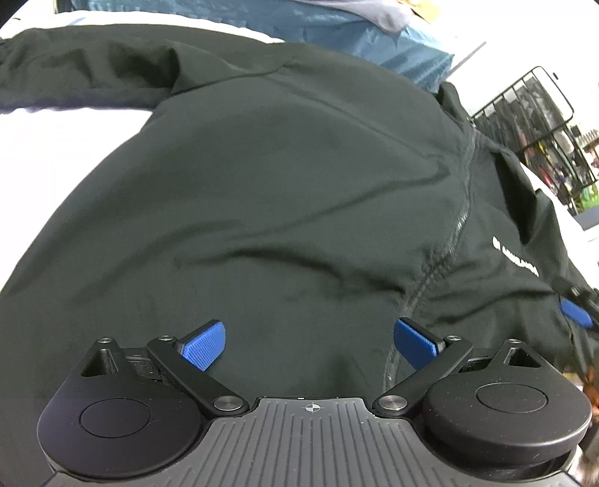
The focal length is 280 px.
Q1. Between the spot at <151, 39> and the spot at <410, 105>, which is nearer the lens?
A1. Depth-wise, of the spot at <410, 105> and the spot at <151, 39>, the nearer is the spot at <151, 39>.

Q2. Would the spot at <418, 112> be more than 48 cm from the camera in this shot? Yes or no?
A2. No.

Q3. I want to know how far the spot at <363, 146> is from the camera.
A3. The spot at <363, 146> has a depth from the camera of 25.2 cm.

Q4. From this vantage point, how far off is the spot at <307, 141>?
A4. From the look of it, the spot at <307, 141> is 23.2 cm from the camera.

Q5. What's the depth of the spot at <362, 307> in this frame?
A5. From the look of it, the spot at <362, 307> is 21.7 cm from the camera.

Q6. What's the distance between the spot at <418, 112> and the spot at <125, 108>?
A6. The 3D distance between the spot at <418, 112> and the spot at <125, 108> comes to 33.0 cm.

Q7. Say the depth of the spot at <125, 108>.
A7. In camera coordinates, the spot at <125, 108> has a depth of 19.3 cm.

